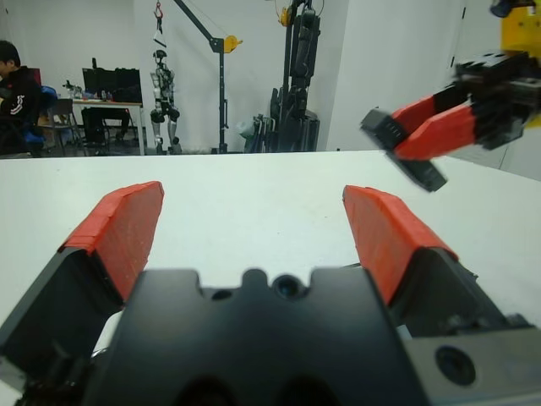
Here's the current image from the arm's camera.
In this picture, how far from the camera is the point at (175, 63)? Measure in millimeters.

around 2679mm

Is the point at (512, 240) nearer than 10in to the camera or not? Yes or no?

no

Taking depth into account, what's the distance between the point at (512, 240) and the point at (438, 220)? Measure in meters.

around 0.10m

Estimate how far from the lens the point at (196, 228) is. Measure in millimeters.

around 306mm

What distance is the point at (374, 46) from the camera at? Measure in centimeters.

around 250cm

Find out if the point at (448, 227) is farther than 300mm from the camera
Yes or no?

yes

